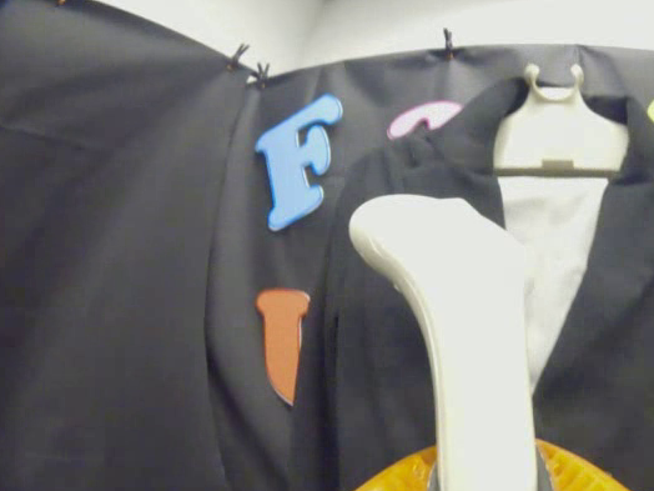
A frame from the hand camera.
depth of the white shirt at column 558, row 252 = 10.4 inches
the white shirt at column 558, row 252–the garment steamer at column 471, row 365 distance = 8.1 inches
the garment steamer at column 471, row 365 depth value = 4.3 inches
